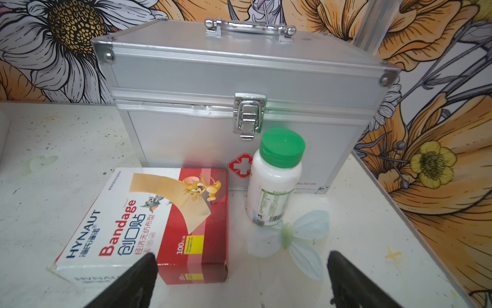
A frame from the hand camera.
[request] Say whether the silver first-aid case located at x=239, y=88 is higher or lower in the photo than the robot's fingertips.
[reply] higher
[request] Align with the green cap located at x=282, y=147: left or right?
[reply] right
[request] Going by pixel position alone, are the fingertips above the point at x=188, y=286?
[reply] yes
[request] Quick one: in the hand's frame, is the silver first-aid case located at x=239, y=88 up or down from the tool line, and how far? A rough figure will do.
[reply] up 0.07 m
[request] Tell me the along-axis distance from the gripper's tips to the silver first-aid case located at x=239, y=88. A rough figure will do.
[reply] around 0.10 m
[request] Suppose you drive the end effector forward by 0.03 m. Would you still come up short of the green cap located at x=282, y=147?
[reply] yes
